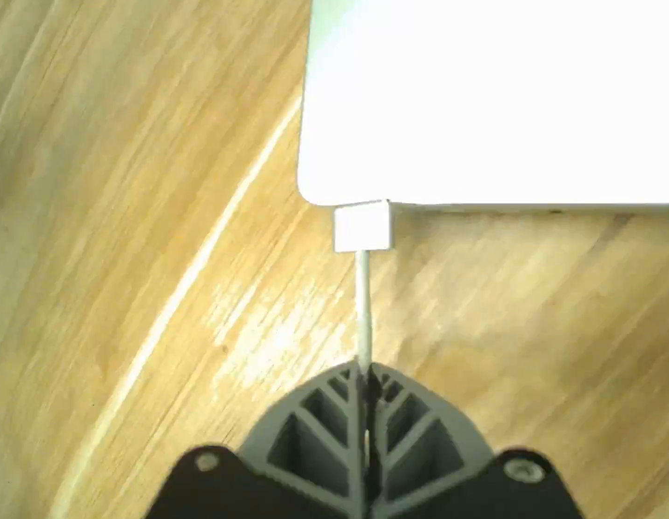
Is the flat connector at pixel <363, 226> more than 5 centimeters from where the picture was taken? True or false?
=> True.
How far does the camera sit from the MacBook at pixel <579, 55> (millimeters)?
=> About 103 millimeters.
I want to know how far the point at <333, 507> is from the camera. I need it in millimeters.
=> About 68 millimeters.
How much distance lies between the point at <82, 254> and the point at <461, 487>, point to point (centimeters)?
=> About 20.3 centimeters.
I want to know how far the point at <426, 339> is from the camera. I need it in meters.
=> About 0.134 meters.
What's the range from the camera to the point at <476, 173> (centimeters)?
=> About 11.4 centimeters.
